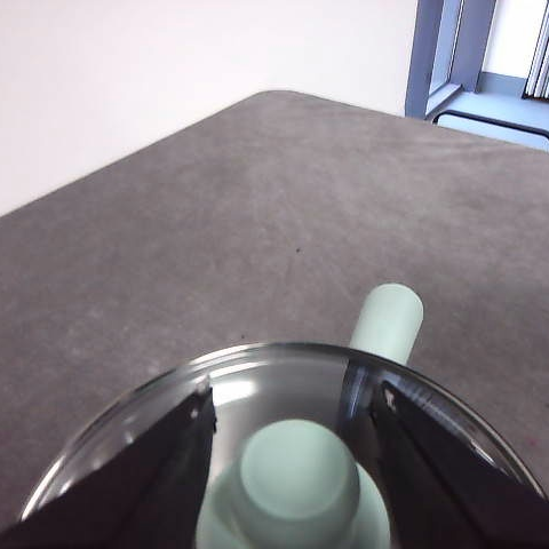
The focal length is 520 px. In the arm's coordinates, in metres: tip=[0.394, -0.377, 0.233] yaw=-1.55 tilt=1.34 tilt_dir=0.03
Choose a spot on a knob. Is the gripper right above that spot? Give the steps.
Knob: pixel (297, 480)
Spot straight below the gripper: (300, 426)
Gap right in the picture ≈ 0.000 m
Gap up in the picture ≈ -0.014 m
Picture right, in the arm's axes = (cos(yaw), sin(yaw)) = (cos(-1.55), sin(-1.55)) = (0.021, -1.000)
Picture up, in the arm's axes = (-sin(yaw), cos(yaw)) = (1.000, 0.021)
Move = gap right · picture right + gap up · picture up = 0.000 · (0.021, -1.000) + (-0.014) · (1.000, 0.021) = (-0.014, 0.000) m
Target = tip + move = (0.394, -0.377) + (-0.014, 0.000) = (0.380, -0.377) m
Length of the move = √((-0.014)² + 0.000²) = 0.014 m
Lined up (within 0.02 m)? 0.014 < 0.02, so yes
